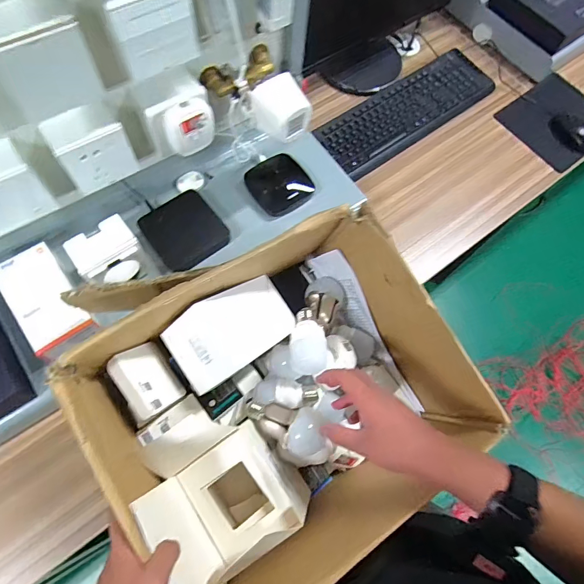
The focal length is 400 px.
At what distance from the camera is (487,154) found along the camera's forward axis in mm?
860

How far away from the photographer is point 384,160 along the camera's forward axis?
2.721 ft

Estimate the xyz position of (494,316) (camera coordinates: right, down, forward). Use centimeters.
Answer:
(74.1, 8.8, 144.8)

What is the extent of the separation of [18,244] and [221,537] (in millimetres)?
534

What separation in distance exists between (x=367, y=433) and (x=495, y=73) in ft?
3.11

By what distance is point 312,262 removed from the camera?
2.054 ft

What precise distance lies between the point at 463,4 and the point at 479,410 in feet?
3.37

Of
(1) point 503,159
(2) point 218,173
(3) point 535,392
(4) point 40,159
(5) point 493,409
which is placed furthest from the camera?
(3) point 535,392

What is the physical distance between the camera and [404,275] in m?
0.47

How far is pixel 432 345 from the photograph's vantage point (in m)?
0.49

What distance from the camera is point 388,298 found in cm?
52.4

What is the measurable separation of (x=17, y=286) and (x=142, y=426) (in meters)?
0.28

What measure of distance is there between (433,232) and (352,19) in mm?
534

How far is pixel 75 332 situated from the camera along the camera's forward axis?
1.830ft

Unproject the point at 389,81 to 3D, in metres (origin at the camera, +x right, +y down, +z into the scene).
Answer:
(0.229, -0.495, 0.929)

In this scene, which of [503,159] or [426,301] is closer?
[426,301]

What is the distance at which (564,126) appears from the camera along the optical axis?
0.90 metres

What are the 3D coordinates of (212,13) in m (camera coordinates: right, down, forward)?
(-0.100, -0.350, 0.496)

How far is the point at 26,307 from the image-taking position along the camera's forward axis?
557mm

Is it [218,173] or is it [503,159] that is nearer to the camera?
[218,173]

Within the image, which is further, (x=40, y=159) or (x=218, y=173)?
(x=218, y=173)

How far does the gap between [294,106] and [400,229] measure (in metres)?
0.34

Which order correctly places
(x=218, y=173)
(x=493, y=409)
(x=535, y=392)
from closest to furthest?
(x=493, y=409) < (x=218, y=173) < (x=535, y=392)
